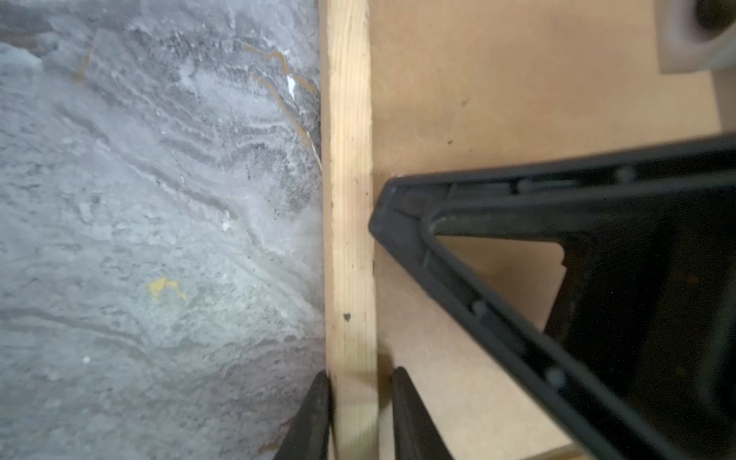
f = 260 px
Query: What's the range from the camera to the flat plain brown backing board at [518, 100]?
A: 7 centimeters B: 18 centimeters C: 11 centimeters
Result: C
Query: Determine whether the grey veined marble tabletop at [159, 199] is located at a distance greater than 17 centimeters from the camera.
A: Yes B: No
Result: B
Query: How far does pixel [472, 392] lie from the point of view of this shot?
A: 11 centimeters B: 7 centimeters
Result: A
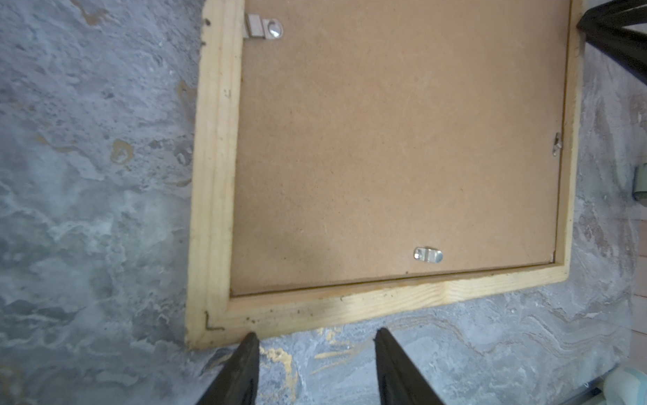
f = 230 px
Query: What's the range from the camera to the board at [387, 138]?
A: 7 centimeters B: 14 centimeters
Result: B
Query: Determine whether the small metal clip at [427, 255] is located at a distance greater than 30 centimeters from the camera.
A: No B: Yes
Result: A
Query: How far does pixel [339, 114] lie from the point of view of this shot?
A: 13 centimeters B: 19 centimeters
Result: A
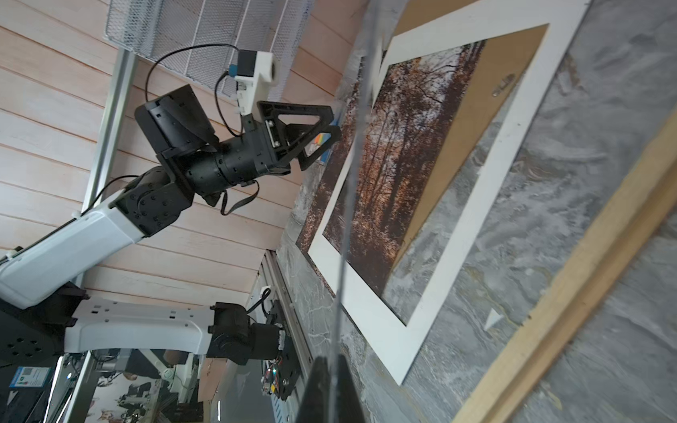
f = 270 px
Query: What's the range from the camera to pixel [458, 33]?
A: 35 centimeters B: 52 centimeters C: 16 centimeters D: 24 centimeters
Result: A
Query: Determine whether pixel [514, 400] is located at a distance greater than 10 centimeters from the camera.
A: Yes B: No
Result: A
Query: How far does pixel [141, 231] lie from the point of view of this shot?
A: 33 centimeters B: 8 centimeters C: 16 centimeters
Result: A
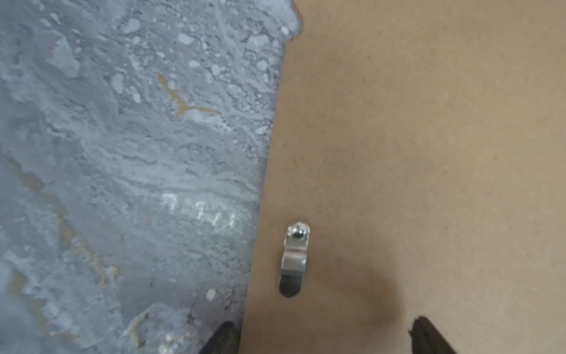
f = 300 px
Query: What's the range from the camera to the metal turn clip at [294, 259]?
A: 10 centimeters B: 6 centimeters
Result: A
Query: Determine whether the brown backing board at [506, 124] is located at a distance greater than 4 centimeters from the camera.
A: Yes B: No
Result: A
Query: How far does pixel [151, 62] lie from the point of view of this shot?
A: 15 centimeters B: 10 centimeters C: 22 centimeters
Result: B
